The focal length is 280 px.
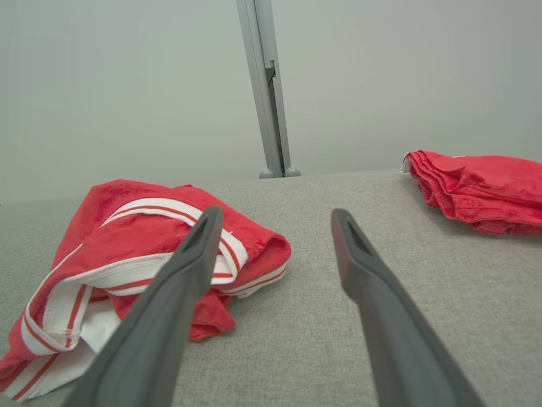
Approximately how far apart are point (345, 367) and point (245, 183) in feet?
0.974

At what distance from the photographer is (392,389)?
0.058 m

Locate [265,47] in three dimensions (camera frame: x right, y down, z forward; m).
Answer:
(-0.013, -0.327, 0.570)

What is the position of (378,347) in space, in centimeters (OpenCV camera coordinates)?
(2.6, 3.5, 6.5)

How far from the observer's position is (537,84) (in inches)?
20.54

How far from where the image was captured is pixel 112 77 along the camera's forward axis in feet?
2.102

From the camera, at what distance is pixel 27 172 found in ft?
2.735

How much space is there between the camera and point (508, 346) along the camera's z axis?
167mm

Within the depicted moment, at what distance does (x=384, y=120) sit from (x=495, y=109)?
0.768 feet

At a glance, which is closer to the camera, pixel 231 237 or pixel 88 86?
pixel 231 237

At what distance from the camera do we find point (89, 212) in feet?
0.706

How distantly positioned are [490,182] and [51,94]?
91.1cm

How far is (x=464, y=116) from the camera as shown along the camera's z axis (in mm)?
578

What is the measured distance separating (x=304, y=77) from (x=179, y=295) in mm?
598

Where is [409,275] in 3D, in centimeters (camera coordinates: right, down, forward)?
(11.4, 5.9, 22.4)

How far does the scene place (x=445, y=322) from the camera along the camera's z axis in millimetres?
187

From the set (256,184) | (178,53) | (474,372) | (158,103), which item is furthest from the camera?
(158,103)

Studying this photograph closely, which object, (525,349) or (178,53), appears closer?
(525,349)

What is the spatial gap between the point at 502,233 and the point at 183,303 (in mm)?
286

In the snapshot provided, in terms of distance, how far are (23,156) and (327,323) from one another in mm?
1003

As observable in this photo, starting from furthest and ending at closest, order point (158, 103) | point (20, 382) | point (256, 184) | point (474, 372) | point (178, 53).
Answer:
1. point (158, 103)
2. point (178, 53)
3. point (256, 184)
4. point (20, 382)
5. point (474, 372)

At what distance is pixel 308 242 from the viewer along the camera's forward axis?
10.82 inches

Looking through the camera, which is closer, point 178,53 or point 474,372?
point 474,372
